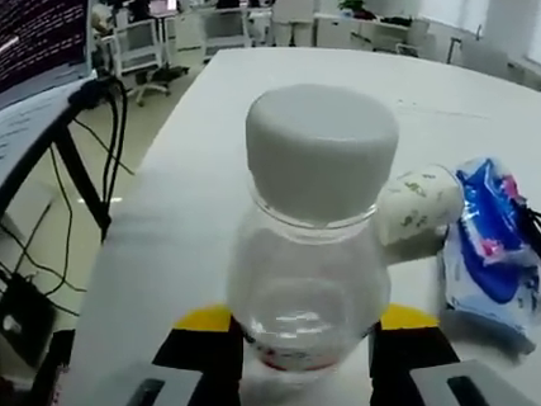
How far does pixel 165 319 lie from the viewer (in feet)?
0.64

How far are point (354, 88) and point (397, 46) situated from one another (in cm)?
277.3

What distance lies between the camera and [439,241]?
0.23m

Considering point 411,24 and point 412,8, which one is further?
point 412,8

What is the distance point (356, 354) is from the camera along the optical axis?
16.7 cm

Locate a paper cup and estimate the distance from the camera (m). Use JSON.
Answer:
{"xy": [421, 201], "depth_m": 0.201}

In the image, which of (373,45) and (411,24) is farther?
(373,45)

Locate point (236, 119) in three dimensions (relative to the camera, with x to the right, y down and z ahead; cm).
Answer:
(-6.0, -13.9, 43.6)

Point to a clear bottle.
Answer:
(311, 267)

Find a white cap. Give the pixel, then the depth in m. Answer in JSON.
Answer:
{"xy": [323, 149], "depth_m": 0.045}

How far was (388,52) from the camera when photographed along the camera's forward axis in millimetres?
2634

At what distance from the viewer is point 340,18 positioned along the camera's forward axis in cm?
248.9

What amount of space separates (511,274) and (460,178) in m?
0.13

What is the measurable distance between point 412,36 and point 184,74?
2961 millimetres

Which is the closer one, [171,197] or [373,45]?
[171,197]

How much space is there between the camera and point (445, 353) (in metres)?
0.06

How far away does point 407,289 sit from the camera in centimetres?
20.1

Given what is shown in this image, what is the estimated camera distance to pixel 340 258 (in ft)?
0.21

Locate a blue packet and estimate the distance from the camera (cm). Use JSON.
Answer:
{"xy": [493, 254], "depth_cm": 18.7}

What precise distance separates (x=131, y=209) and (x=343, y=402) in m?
0.29

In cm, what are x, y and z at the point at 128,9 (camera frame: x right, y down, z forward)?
(-163.3, -201.7, 203.9)
